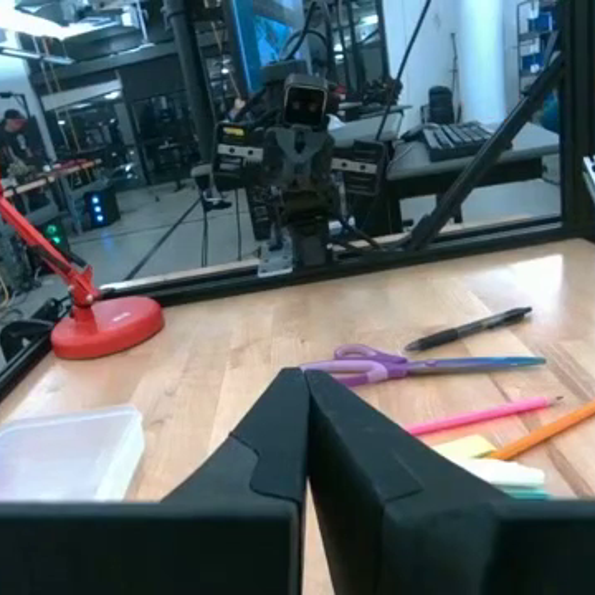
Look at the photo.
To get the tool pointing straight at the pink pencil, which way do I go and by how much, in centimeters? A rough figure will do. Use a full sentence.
Aiming the tool tip at the pink pencil without moving forward requires 18 cm to the right and 15 cm down.
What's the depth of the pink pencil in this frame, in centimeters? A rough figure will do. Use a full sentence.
The distance between the lens and the pink pencil is 39 cm.
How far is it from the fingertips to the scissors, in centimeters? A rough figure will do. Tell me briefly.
Straight-line range from the fingertips to the scissors: 39 cm.
